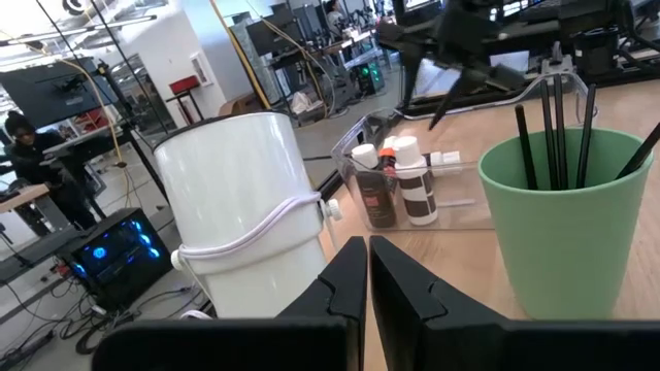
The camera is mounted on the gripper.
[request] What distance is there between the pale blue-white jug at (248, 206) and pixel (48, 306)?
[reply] Approx. 121.6 in.
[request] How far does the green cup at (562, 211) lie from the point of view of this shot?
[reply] Approx. 6.7 in.
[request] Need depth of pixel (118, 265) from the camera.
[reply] Approx. 82.1 in.
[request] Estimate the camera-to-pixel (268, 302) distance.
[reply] Approx. 8.9 in.
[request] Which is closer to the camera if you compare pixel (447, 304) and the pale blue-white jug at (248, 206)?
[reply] Pixel (447, 304).
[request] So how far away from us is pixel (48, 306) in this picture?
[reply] Approx. 94.4 in.
